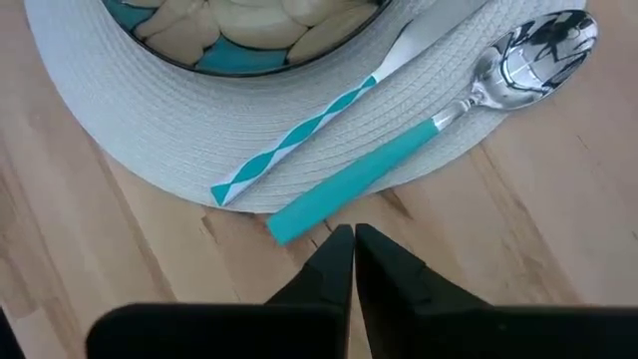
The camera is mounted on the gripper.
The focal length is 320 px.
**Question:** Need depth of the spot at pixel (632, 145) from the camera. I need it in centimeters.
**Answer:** ~16.7 cm.

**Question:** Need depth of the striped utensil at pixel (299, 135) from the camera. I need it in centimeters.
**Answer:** ~18.4 cm.

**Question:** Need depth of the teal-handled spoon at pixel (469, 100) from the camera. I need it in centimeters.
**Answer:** ~17.7 cm.

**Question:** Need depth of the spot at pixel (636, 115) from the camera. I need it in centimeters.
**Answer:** ~16.6 cm.

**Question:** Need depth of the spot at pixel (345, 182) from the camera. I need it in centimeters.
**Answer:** ~18.2 cm.

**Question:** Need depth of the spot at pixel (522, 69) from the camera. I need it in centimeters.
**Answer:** ~16.3 cm.

